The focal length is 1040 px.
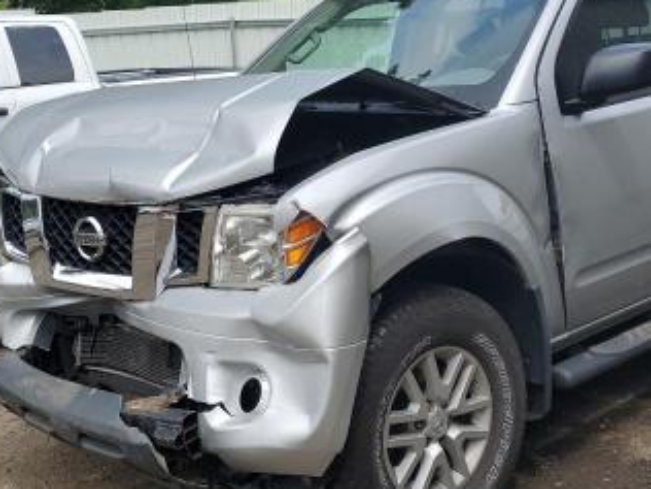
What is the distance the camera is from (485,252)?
134 inches

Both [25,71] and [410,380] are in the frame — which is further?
[25,71]

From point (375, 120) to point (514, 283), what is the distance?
73 centimetres

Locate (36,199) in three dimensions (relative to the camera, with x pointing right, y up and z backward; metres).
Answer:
(-0.92, 0.15, -3.40)

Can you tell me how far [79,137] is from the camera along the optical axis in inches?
135

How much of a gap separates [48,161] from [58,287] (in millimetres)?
406

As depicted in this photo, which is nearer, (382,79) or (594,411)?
(382,79)

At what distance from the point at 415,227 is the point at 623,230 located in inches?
45.7

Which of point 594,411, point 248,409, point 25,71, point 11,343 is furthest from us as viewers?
point 25,71

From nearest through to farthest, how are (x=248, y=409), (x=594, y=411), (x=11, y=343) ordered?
(x=248, y=409) < (x=11, y=343) < (x=594, y=411)

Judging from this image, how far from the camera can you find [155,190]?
301cm

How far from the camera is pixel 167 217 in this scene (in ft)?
10.1

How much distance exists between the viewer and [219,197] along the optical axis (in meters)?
3.04

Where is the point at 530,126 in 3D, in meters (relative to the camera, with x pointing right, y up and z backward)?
(0.71, 0.41, -3.58)

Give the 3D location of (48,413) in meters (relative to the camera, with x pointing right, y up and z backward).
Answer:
(-0.83, -0.51, -3.23)

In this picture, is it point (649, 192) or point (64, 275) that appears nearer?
point (64, 275)

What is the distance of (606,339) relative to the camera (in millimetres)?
4125

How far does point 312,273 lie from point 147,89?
1332 millimetres

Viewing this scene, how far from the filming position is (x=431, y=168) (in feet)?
10.7

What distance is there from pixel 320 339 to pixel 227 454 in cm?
41

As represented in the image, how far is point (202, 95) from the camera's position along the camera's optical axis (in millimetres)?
3518

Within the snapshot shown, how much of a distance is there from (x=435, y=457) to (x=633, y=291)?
1.24m

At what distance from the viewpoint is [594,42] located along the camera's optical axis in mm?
3967
